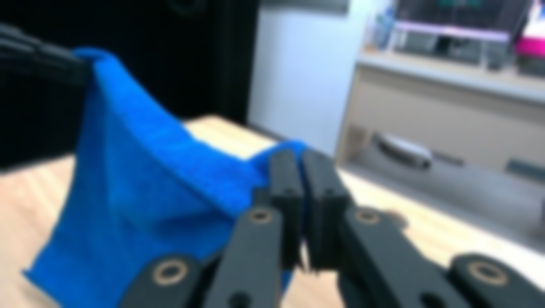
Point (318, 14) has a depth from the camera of 1.50 meters.
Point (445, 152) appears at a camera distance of 1.39 meters.
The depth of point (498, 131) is 1.22 meters.
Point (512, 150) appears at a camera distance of 1.22 meters.
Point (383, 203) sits 0.52 meters from the camera.
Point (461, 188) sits 1.71 meters from the camera.
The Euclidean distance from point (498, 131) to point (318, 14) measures 1.03 meters.
